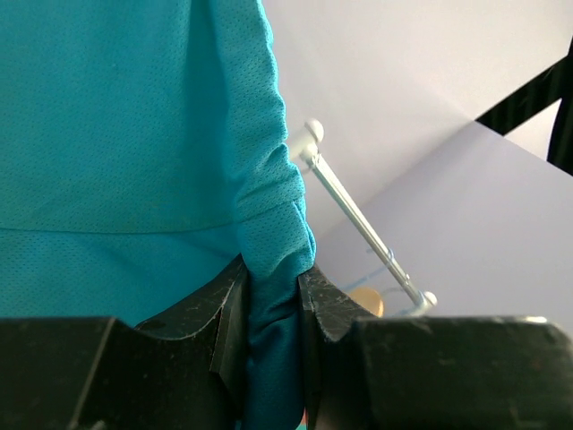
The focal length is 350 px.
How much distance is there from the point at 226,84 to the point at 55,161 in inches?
2.86

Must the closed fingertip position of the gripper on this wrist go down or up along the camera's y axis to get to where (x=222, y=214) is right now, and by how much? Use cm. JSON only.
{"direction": "up", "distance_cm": 1.8}

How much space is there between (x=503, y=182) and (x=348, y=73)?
1.454 ft

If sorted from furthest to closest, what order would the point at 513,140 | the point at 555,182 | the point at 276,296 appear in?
the point at 513,140 → the point at 555,182 → the point at 276,296

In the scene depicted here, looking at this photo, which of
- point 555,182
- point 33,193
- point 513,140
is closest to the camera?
point 33,193

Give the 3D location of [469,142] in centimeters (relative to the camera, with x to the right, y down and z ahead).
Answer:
(45.7, -19.5, 88.0)

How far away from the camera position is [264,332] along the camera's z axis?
0.326 feet

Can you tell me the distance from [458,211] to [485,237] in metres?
0.087

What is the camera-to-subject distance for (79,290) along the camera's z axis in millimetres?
135

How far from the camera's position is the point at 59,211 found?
0.430 ft

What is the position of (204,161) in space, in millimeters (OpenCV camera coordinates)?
(-34, -23, 141)

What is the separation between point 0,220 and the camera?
5.05 inches

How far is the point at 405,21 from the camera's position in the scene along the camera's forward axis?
0.644 m

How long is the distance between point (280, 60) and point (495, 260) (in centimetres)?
59.0

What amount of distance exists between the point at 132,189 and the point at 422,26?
71.4cm

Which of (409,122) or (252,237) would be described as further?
(409,122)

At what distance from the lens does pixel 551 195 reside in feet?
2.402

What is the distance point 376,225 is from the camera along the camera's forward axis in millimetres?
910

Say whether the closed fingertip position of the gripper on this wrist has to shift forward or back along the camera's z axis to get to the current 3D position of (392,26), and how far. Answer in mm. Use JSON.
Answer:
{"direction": "forward", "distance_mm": 492}

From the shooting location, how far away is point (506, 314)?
676 mm

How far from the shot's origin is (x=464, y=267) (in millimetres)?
755

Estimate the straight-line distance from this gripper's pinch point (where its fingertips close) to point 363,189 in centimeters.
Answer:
79.6

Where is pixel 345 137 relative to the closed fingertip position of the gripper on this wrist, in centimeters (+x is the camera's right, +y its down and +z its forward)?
(12.9, -19.7, 62.0)

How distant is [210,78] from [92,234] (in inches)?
2.95

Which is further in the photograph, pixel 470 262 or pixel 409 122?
pixel 409 122

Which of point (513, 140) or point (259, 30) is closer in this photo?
point (259, 30)

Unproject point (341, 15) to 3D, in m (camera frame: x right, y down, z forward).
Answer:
(0.089, -0.347, 0.591)
